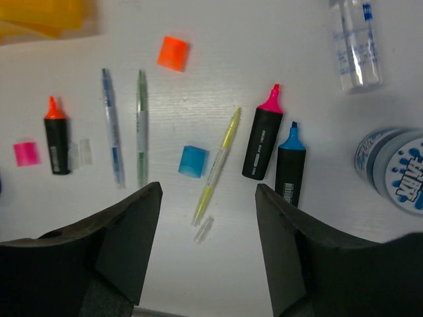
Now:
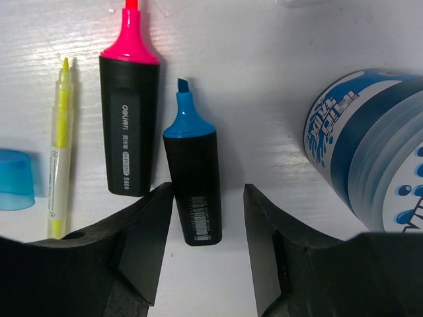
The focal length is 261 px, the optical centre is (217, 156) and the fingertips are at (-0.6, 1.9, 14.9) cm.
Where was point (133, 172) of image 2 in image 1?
[259, 165]
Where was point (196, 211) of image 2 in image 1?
[286, 192]
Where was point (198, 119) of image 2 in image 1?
[298, 142]
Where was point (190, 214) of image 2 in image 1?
[282, 193]
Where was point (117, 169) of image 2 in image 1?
[250, 162]
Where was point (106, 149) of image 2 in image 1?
[247, 152]
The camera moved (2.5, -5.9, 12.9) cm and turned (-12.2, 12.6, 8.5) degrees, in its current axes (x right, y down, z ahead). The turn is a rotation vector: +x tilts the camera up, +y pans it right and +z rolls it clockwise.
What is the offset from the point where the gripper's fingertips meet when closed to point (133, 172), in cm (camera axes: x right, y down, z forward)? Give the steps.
Match in image 1: (259, 165)
Lens distortion: small
Without the rotation = (259, 165) rotated by (12.2, -12.6, -8.5) degrees = (198, 107)
Disparity in x = 198 - 133 = 65 px
Pixels from centre = 198 - 217 = -19 px
Depth = (focal length * move right - pixels from centre * move ahead) / disparity = (261 * 2.5 - (-19) * 12.9) / 65 = (652.5 - (-245.1)) / 65 = 897.6 / 65 = 13.8 cm
Right of the camera = (x - centre x) * depth / focal length = (133 - 217) * 13.8 / 261 = -4.4 cm
Down from the camera = (y - centre y) * depth / focal length = (172 - 156) * 13.8 / 261 = 0.8 cm
From the fingertips = (right, down, depth) - fingertips = (-4.4, 0.8, 13.8) - (-0.6, 1.9, 14.9) = (-3.8, -1.1, -1.1) cm
Would closing now pinch that exact spot? maybe
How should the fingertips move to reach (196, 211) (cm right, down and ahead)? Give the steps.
Match in image 1: (286, 192)
Lens distortion: small
Without the rotation = (286, 192) rotated by (12.2, -12.6, -8.5) degrees = (227, 130)
Disparity in y = 130 - 211 = -81 px
Pixels from centre = 130 - 156 = -26 px
Depth = (focal length * move down - pixels from centre * move ahead) / disparity = (261 * (-5.9) - (-26) * 12.9) / (-81) = (-1539.9 - (-335.4)) / (-81) = -1204.5 / (-81) = 14.9 cm
Right of the camera = (x - centre x) * depth / focal length = (196 - 217) * 14.9 / 261 = -1.2 cm
Down from the camera = (y - centre y) * depth / focal length = (211 - 156) * 14.9 / 261 = 3.1 cm
From the fingertips = (right, down, depth) - fingertips = (-1.2, 3.1, 14.9) - (-0.6, 1.9, 14.9) = (-0.6, 1.2, 0.0) cm
Would closing now pinch that exact spot? yes
